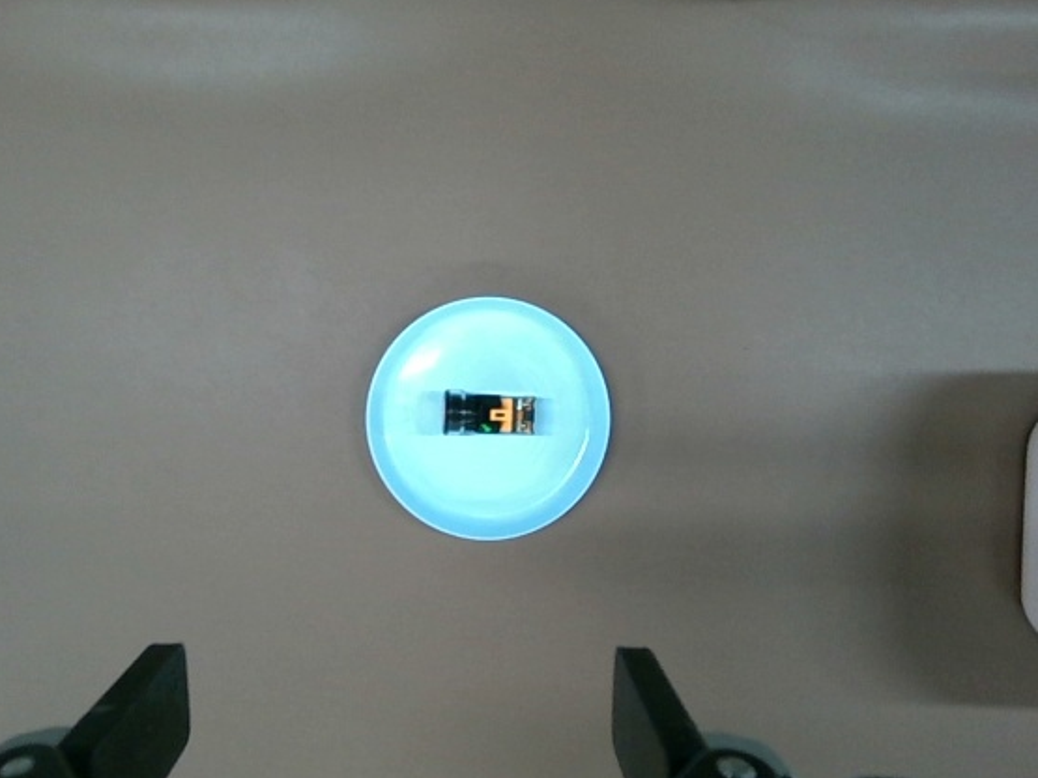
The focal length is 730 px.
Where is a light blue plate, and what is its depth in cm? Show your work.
Position in the image: (479, 485)
Edge pixels: (367, 418), (608, 418)
Span in pixels = 608 - 367 = 241 px
True span ≈ 18.5 cm
Distance from the camera = focal length · true span / span in pixels = 730 · 18.5 / 241 = 56.0 cm
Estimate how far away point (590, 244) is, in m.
0.562
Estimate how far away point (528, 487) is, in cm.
56.6
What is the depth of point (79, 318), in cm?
59.1
